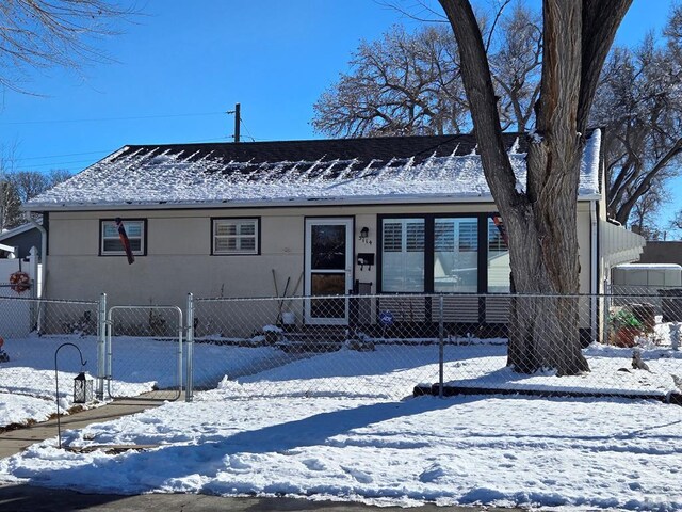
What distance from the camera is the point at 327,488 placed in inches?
218

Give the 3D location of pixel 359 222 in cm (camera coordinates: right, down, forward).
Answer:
(39, -70, 1501)

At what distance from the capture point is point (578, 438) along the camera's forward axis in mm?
6512

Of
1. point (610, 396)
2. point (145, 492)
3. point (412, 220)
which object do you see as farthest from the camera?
point (412, 220)

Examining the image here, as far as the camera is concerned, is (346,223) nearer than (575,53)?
No

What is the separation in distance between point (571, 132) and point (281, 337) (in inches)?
294

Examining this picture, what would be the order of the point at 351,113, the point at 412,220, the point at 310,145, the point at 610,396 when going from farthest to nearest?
the point at 351,113, the point at 310,145, the point at 412,220, the point at 610,396

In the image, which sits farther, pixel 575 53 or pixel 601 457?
pixel 575 53

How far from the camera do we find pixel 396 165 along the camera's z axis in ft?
54.1

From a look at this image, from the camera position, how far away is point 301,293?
15.2 meters

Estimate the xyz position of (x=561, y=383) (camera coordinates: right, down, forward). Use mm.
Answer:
(2599, 1504, 8445)

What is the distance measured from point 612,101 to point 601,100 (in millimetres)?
569

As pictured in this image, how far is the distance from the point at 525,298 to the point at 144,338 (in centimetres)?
862

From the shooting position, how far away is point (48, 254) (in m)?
16.5

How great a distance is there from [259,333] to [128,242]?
381cm

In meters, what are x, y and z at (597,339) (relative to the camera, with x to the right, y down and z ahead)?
(4.76, 1.55, 13.27)

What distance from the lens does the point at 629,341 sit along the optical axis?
1342 centimetres

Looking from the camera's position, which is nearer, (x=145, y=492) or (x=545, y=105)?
(x=145, y=492)

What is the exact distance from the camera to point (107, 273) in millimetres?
16219

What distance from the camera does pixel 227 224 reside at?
15781mm

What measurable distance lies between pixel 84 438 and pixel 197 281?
28.4ft

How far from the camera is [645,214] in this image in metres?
53.9

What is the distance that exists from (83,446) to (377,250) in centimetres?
883
